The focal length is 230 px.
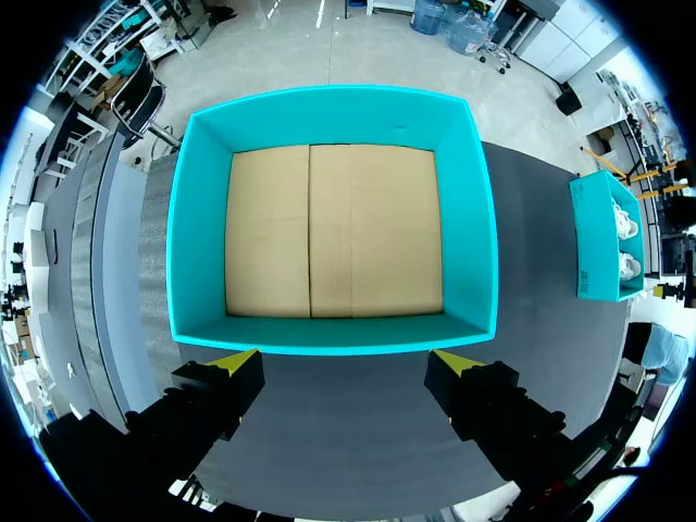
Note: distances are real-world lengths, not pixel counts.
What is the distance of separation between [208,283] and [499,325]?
1.627 ft

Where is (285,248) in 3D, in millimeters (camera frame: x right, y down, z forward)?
(-93, -28, 341)

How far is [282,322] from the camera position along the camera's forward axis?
31.5 centimetres

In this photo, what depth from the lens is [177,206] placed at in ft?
0.709

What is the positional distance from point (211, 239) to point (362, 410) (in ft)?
1.229

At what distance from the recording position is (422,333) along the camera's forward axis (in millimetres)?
242

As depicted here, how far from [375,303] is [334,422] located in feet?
0.767

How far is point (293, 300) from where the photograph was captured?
34.1 centimetres

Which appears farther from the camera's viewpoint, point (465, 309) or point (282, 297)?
point (282, 297)

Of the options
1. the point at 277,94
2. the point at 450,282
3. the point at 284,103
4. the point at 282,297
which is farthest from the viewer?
the point at 282,297

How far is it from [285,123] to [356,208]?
17.0cm

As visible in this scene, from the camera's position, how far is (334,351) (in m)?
0.208

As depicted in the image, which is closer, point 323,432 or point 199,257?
point 199,257

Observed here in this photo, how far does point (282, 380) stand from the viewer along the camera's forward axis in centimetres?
34.6

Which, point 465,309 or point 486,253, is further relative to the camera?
point 465,309

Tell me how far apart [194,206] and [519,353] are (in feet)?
2.045

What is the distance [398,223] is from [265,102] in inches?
10.26

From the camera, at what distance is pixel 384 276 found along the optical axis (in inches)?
13.54

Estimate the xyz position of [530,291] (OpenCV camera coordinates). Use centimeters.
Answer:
(36.7, 5.1, 34.9)

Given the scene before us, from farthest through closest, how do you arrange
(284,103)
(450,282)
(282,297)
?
(282,297)
(450,282)
(284,103)

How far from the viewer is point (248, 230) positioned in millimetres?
342

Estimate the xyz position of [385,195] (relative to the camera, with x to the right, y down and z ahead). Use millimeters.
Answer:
(62, -112, 346)

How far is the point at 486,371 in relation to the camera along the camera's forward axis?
68 mm
